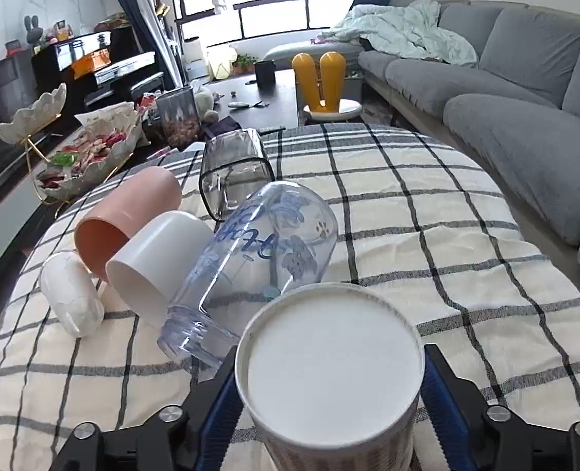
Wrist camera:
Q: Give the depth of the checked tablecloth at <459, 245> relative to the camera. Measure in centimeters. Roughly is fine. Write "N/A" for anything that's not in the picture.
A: 22 cm.
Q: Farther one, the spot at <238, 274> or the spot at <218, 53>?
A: The spot at <218, 53>.
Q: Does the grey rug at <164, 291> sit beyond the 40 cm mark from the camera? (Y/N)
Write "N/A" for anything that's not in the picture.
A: N/A
